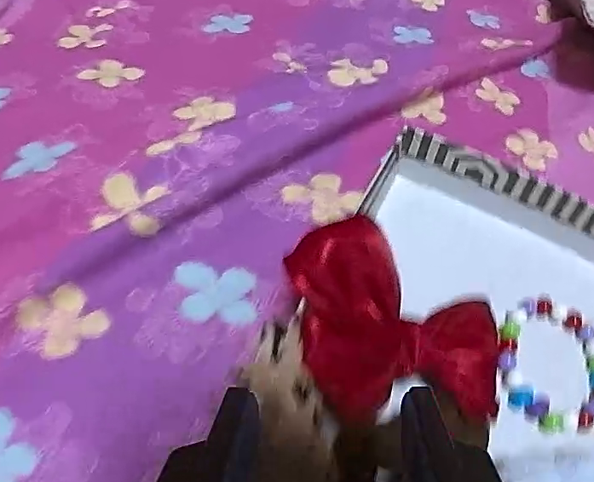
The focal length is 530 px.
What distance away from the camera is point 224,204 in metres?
0.270

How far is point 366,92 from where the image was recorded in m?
0.313

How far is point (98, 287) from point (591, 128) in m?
0.372

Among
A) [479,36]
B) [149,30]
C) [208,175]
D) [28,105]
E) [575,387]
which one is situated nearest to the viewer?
[575,387]

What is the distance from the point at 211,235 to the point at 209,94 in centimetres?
12.4

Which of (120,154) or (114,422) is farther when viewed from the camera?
(120,154)

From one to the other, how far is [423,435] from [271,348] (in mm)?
79

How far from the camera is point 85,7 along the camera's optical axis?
15.83 inches

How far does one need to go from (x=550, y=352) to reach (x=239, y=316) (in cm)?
15.1

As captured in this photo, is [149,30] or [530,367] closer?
[530,367]

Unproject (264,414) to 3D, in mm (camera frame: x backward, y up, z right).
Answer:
(-152, -52, -10)

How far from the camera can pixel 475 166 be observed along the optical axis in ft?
0.884

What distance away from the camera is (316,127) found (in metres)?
0.288

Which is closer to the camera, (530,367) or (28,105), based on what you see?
(530,367)

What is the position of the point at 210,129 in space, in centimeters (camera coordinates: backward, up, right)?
(-28.1, 6.1, -4.8)

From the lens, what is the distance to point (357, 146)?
312mm

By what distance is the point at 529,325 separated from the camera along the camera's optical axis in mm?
240

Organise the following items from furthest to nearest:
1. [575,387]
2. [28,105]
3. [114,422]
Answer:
[28,105], [575,387], [114,422]

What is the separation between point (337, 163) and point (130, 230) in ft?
0.408

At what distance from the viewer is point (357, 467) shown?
0.158m

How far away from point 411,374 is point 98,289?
0.473 ft

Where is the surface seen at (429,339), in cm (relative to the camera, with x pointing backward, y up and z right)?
(-20.2, -3.9, 5.3)

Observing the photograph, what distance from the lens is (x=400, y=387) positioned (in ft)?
0.625
